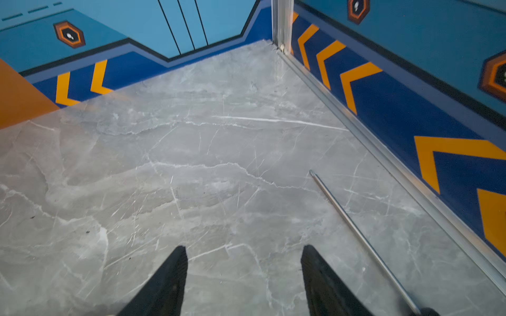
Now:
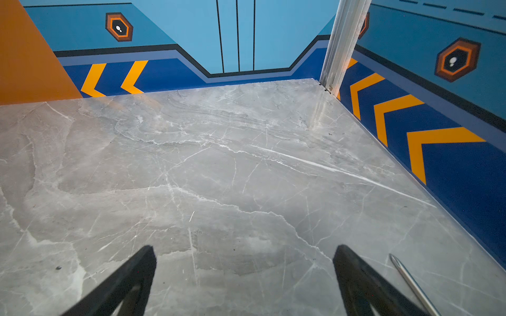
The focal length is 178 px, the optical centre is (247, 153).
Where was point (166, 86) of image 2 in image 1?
[131, 80]
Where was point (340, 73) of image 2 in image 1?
[288, 28]
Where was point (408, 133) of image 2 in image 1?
[340, 75]
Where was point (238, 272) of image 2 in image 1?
[208, 205]
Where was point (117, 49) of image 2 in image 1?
[75, 56]
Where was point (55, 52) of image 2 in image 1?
[21, 73]
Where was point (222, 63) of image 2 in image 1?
[176, 45]
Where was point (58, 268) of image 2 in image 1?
[87, 232]
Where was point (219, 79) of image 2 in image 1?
[178, 61]
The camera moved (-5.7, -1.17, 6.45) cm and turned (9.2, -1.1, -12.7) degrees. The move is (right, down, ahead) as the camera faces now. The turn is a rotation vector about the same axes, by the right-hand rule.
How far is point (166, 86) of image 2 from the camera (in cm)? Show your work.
In image 1: (131, 80)
Lens distortion: small
Corrected for the turn = (131, 80) rotated by (-9.2, 1.1, 12.7) degrees = (157, 91)
Disparity in x = 157 - 166 = -9 px, too small to triangulate
Depth ≈ 41.8 cm
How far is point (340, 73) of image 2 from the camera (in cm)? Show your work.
In image 1: (288, 28)
Lens distortion: small, but non-square pixels can throw off triangulation
Depth ≈ 42.7 cm
